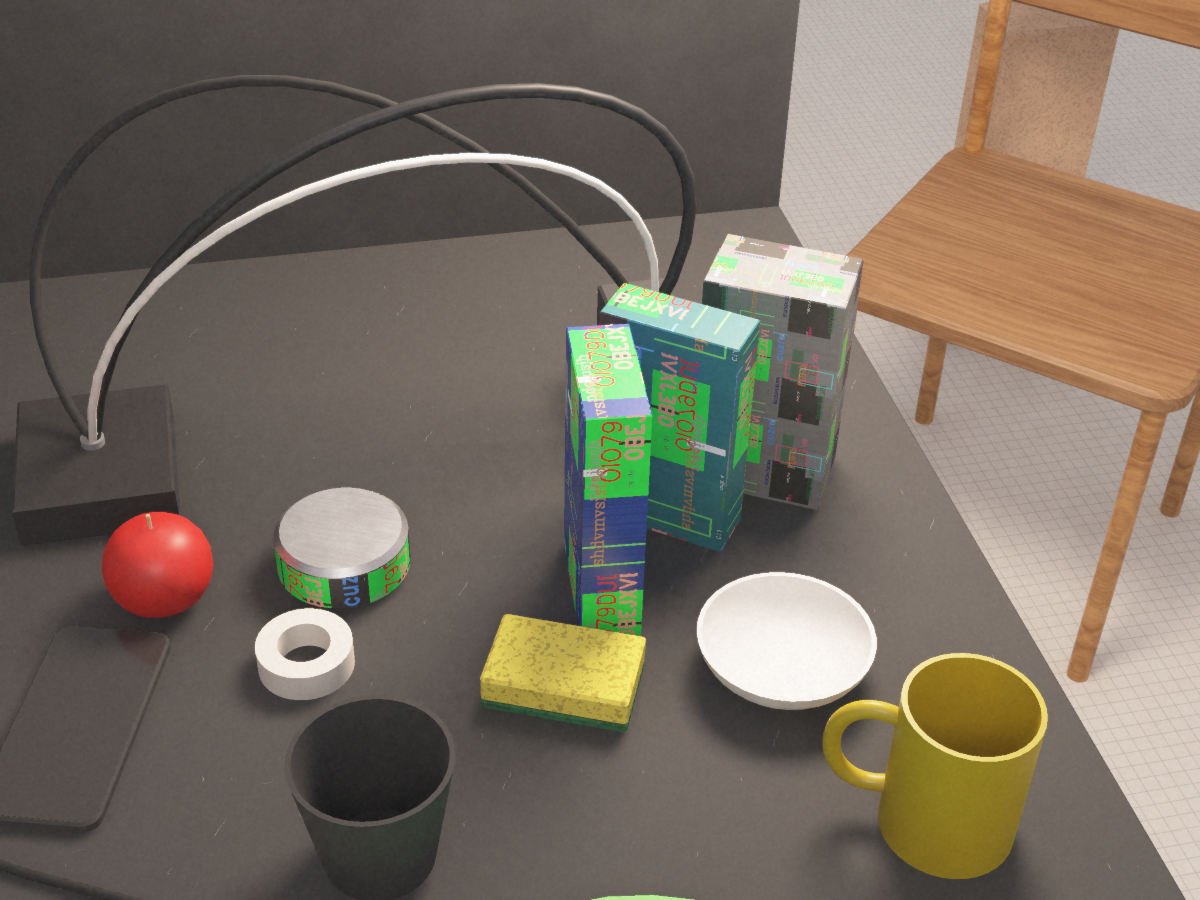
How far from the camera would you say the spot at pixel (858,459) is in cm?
116.8 cm
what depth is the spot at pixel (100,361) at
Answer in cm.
103.3 cm
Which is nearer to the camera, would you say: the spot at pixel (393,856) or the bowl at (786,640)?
the spot at pixel (393,856)
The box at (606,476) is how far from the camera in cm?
94.2 cm
